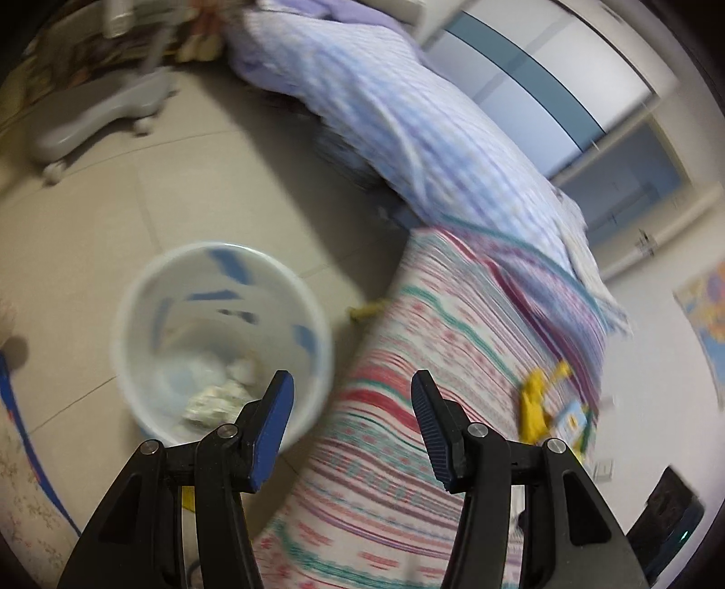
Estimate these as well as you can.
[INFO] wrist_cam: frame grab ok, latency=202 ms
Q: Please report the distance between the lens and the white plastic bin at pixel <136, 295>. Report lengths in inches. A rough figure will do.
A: 7
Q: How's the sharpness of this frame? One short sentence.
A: It's soft, with visible blur on the round container and the fabrics.
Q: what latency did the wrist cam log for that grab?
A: 202 ms
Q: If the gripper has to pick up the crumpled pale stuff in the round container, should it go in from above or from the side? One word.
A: Above
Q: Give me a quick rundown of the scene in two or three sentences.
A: It's an indoor room with a pale tiled floor, and a bed covered in striped and checked fabric runs along the right side. A round white bin with some crumpled pale stuff inside sits on the floor to the left. Black gripper fingers show at the bottom, and there's a window at the top right.
